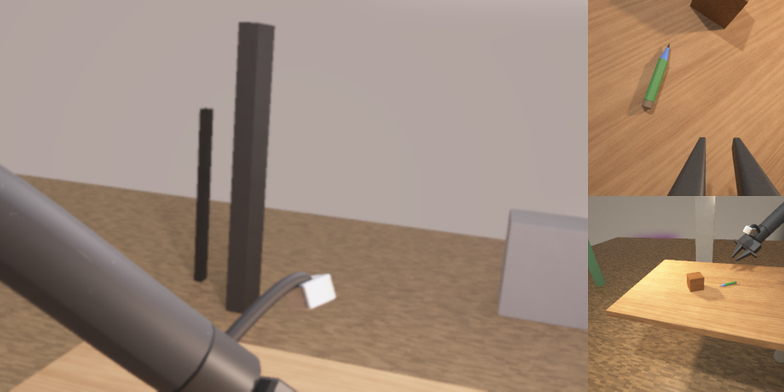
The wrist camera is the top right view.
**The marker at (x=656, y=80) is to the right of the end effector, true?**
No

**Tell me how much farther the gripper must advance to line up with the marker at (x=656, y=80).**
Around 3.5 inches

